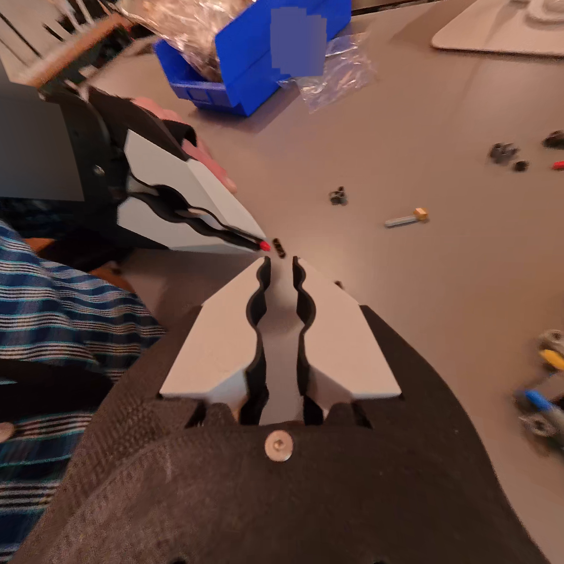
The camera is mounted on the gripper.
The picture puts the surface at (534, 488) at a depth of 11.0 centimeters.
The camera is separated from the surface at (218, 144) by 37.7 centimeters.
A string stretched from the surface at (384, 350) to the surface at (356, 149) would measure 25.4 centimeters.
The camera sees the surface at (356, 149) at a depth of 25.9 centimeters.
